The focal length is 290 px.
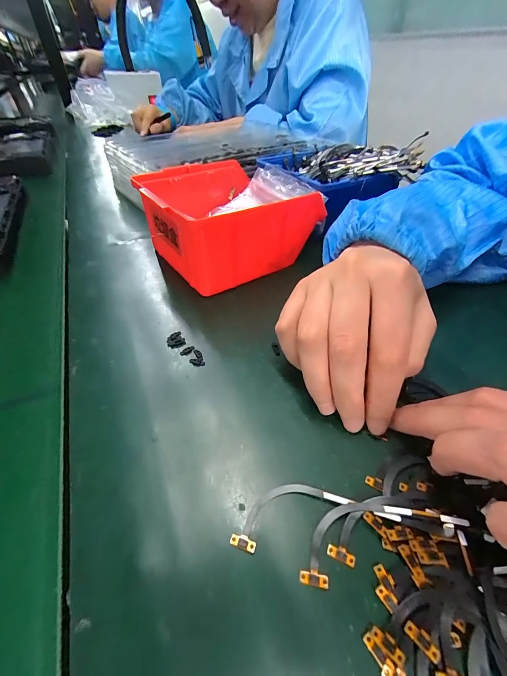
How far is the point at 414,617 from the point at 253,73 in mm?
863

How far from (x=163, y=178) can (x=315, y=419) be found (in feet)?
0.84

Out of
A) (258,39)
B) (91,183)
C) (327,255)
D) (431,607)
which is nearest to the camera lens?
(431,607)

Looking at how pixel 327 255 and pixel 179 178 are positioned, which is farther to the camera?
pixel 179 178

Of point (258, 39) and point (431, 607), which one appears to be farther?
point (258, 39)

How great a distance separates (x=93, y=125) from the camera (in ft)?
2.31

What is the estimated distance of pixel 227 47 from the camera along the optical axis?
0.63 metres

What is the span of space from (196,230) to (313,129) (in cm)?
42.6

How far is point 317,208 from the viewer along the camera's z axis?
0.812 feet

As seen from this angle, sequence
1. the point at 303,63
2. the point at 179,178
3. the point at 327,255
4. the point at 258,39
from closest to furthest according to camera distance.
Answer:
the point at 327,255
the point at 179,178
the point at 303,63
the point at 258,39

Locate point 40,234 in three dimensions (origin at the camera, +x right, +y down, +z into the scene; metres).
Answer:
(-0.251, -0.122, 0.343)

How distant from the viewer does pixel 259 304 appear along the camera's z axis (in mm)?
274

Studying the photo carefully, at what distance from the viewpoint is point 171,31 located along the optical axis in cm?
86.8

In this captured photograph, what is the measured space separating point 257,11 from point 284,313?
0.67 meters

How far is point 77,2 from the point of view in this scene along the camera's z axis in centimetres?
115.4

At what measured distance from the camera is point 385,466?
144mm

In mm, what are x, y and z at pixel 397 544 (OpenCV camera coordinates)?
(58, 83, 117)

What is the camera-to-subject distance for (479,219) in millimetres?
224

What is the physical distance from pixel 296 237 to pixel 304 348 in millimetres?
142

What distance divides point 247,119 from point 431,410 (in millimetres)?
580

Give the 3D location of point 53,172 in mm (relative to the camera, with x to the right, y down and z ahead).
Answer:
(-339, -281, 495)

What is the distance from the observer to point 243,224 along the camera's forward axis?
21.5 cm

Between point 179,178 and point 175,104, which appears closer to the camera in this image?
point 179,178
